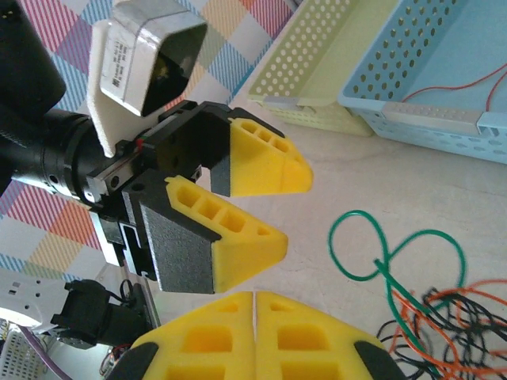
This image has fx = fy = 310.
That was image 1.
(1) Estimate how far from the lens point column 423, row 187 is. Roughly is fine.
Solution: around 0.30 m
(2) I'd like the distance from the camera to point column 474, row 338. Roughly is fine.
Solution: around 0.22 m
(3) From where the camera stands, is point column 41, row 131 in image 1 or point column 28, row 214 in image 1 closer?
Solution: point column 41, row 131 in image 1
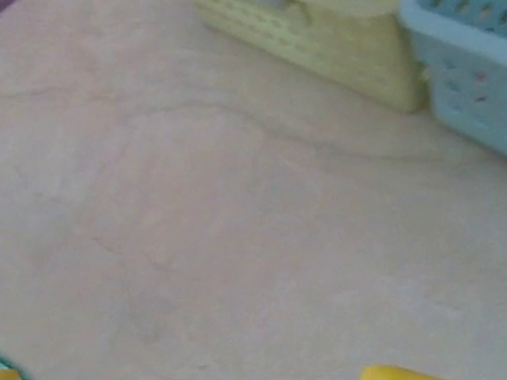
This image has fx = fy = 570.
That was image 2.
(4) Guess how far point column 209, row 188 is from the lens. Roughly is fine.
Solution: around 0.34 m
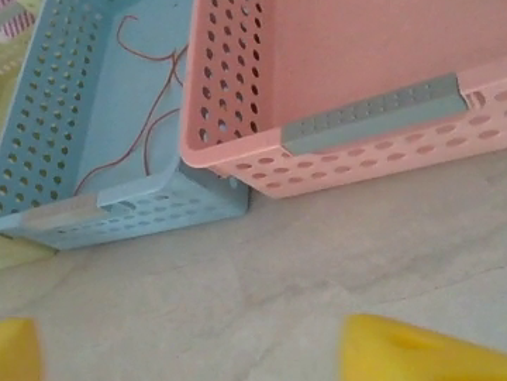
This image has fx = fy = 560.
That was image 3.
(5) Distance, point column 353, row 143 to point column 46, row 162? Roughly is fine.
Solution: around 0.30 m
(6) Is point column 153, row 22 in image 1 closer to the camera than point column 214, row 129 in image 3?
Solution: yep
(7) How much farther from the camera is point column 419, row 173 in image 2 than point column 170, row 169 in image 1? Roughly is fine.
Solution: 0.13 m
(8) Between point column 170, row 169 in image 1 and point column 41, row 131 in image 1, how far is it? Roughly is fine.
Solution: around 0.08 m
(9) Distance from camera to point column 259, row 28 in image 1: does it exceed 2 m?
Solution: nope
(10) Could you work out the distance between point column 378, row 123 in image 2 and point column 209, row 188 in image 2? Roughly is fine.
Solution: around 0.10 m
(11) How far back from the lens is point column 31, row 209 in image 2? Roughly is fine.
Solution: around 0.38 m
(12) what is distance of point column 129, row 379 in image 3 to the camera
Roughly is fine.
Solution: around 0.38 m
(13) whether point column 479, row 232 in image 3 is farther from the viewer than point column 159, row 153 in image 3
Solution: nope
